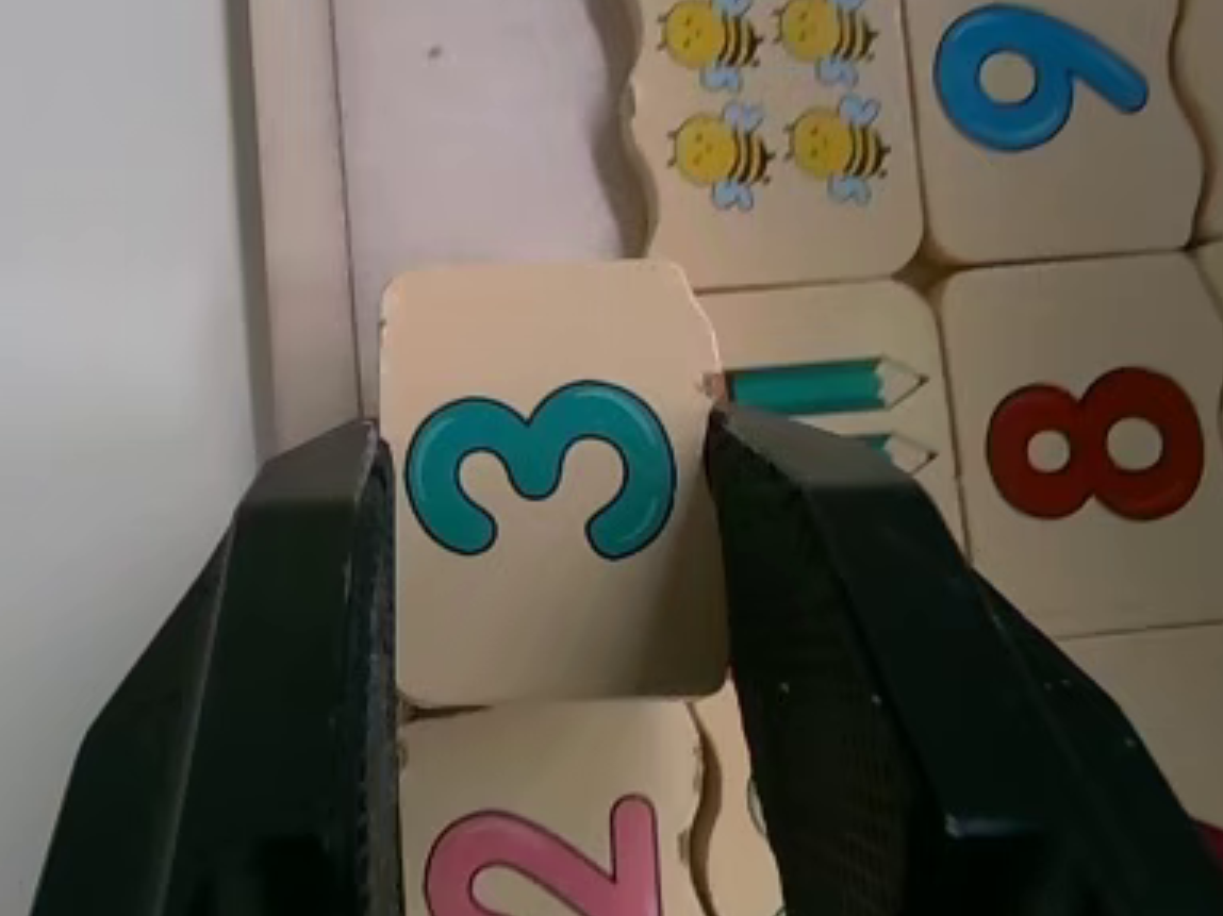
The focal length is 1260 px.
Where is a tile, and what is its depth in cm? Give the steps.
Location: (1109, 521)
Edges: (1075, 263), (1123, 630)
Size in pixels = sqrt((1123 - 1075)^2 + (630 - 263)^2) = 370 px
Actual size ≈ 3.5 cm
Distance from the camera = focal length * actual size / size in pixels = 1260 * 3.5 / 370 = 11.9 cm
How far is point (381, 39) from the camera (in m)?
0.126
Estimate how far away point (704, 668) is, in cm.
9.2
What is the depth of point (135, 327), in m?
0.123
